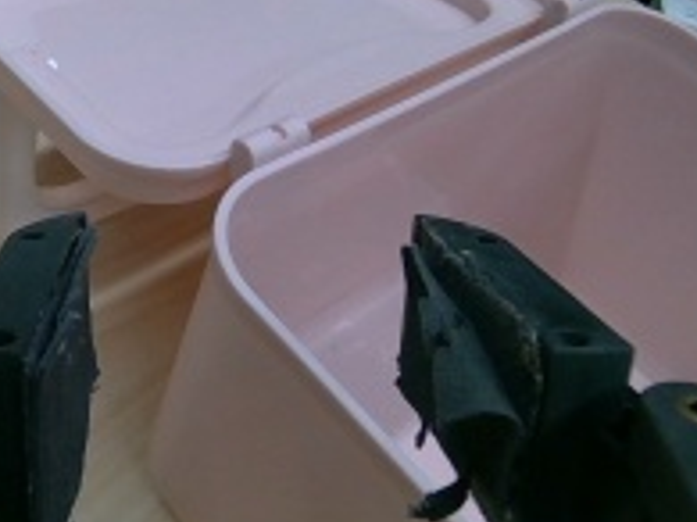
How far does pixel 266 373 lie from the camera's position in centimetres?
16.8

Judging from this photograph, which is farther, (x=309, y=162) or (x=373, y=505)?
(x=309, y=162)

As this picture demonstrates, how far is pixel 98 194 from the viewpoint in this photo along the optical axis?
0.30m

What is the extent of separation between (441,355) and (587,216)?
0.865 feet

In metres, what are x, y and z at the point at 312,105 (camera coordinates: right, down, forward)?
(-0.011, -0.044, 0.221)

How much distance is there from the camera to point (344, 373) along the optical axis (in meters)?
0.31

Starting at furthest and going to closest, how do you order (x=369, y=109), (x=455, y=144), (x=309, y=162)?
(x=455, y=144) → (x=369, y=109) → (x=309, y=162)

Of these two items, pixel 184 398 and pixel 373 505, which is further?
pixel 184 398

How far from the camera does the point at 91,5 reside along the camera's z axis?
0.858ft

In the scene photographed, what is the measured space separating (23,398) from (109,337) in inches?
8.72

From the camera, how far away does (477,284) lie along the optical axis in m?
0.10

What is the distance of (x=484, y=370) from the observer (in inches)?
3.56

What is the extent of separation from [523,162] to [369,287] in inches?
3.06

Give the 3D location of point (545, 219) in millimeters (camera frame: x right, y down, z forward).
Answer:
(77, -17, 338)

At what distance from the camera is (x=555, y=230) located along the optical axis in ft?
1.13

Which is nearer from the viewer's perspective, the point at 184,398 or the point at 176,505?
the point at 184,398

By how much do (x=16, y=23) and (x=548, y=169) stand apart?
0.20 m

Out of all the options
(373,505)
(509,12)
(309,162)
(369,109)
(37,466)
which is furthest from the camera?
(509,12)

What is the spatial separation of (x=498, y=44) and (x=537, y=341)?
205 millimetres

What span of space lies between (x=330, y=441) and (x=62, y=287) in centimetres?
9.0

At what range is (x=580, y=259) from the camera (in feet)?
1.16

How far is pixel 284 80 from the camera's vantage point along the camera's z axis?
25.2 centimetres

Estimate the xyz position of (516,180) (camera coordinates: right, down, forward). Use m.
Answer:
(0.061, -0.030, 0.309)
